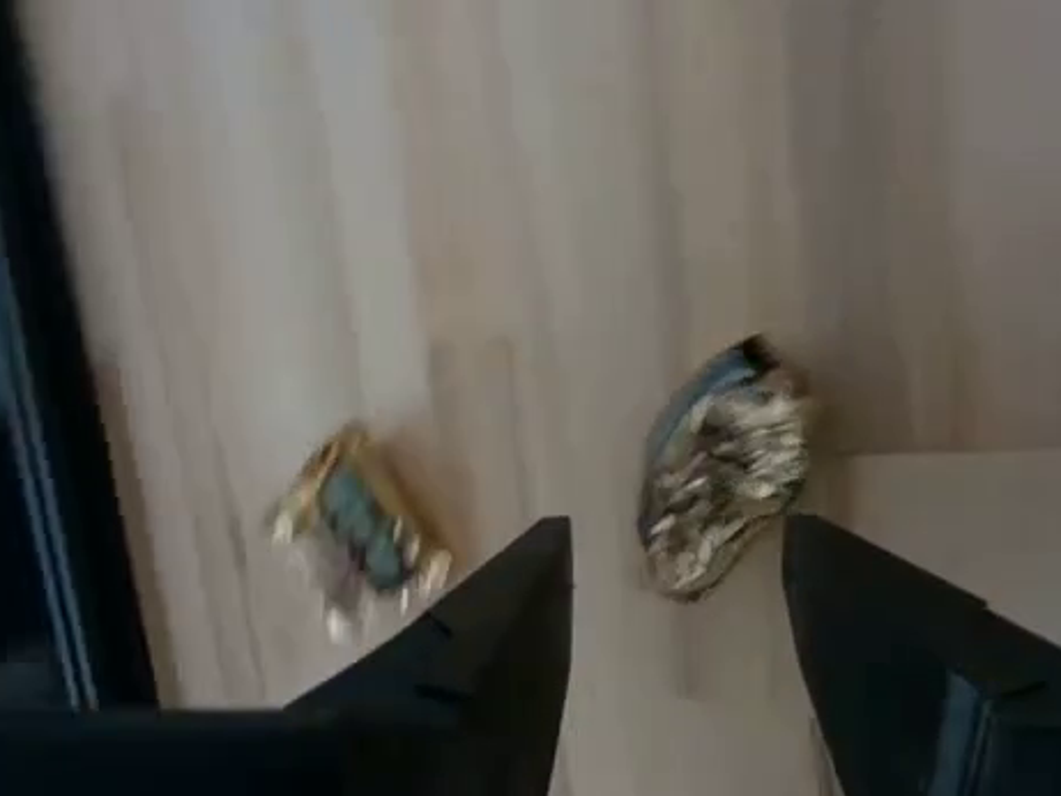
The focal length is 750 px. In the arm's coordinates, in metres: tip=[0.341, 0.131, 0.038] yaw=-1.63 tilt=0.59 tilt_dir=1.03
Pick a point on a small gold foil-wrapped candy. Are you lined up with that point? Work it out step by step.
Small gold foil-wrapped candy: at (726, 440)
Spot straight below the gripper: (737, 515)
Offset right in the image ≈ -0.002 m
Offset up in the image ≈ 0.014 m
Image right, in the arm's axes = (cos(yaw), sin(yaw)) = (cos(-1.63), sin(-1.63)) = (-0.059, -0.998)
Image up, in the arm's axes = (-sin(yaw), cos(yaw)) = (0.998, -0.059)
Move = offset right * image right + offset up * image up = -0.002 * (-0.059, -0.998) + 0.014 * (0.998, -0.059) = (0.014, 0.001) m
Goal = tip + move = (0.341, 0.131) + (0.014, 0.001) = (0.355, 0.132) m
Length of the move = sqrt(0.014^2 + 0.001^2) = 0.014 m
Lined up (within 0.02 m)? 0.014 < 0.02, so yes
